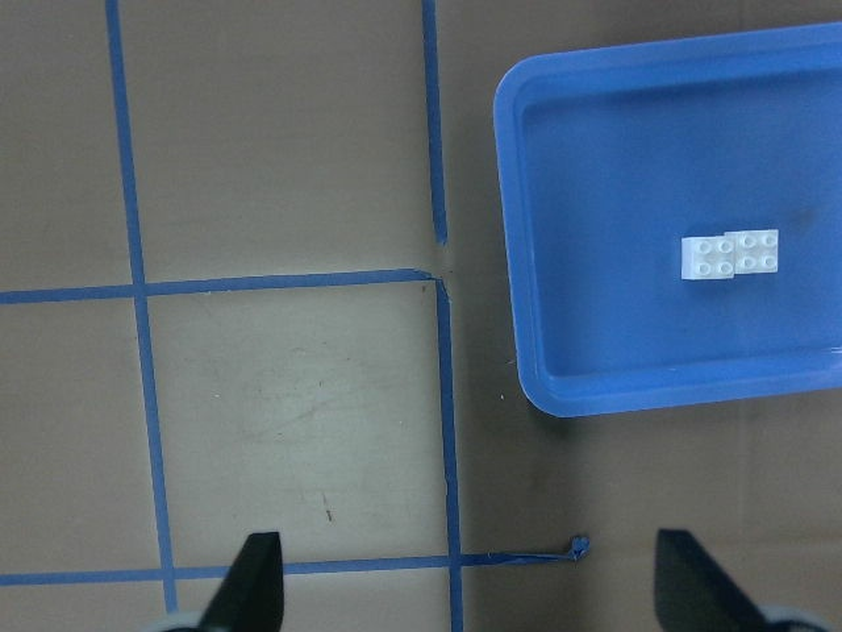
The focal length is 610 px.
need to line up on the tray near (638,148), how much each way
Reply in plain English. It needs 5.9 inches right and 6.0 inches up.
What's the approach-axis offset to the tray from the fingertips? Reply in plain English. Roughly 13.0 inches.
